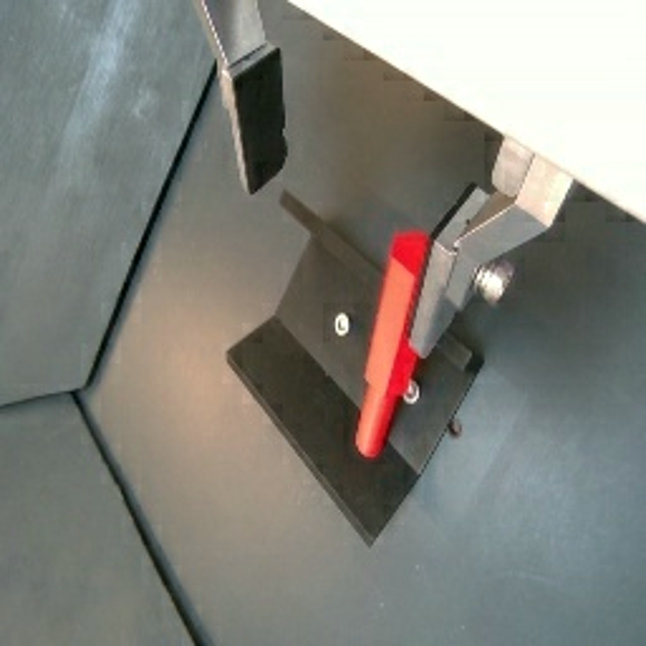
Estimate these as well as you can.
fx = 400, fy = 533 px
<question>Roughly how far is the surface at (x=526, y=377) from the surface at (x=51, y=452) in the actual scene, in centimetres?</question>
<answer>37.1 cm</answer>
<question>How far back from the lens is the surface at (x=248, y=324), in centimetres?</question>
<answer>28.4 cm</answer>
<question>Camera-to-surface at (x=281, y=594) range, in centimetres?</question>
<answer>25.3 cm</answer>
